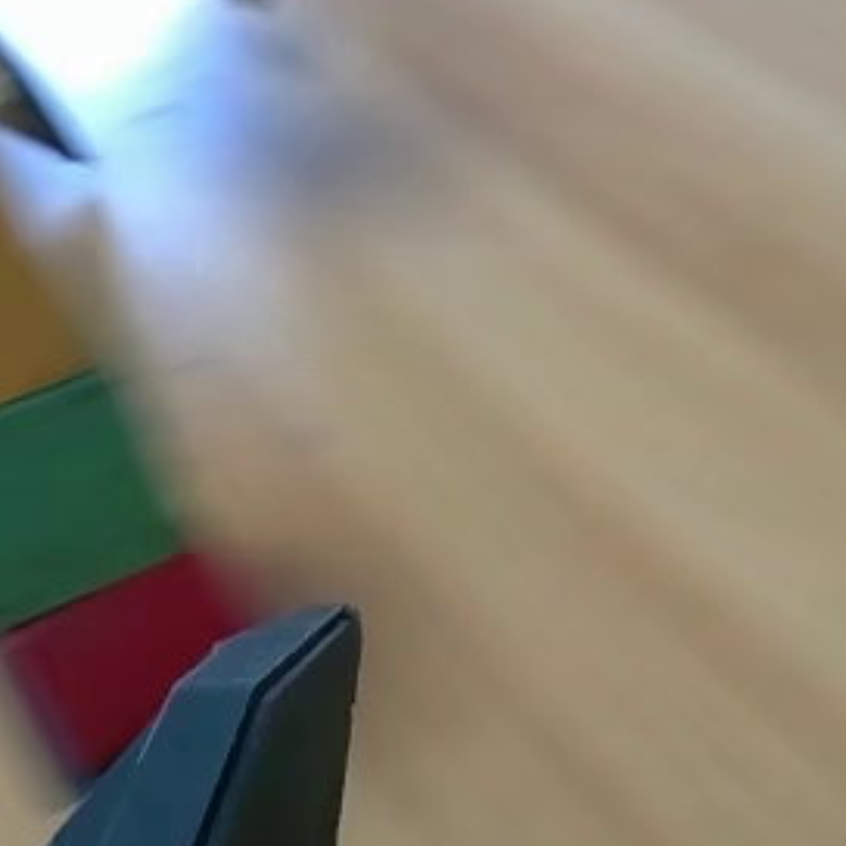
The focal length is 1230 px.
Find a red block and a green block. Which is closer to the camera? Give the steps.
Red block: pixel (101, 664), depth ≈ 20.7 cm
Green block: pixel (29, 492), depth ≈ 17.9 cm
Depths: 17.9 < 20.7
Closer: green block
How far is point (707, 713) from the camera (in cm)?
22.5
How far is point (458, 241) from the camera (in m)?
0.323
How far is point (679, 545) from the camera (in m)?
0.252
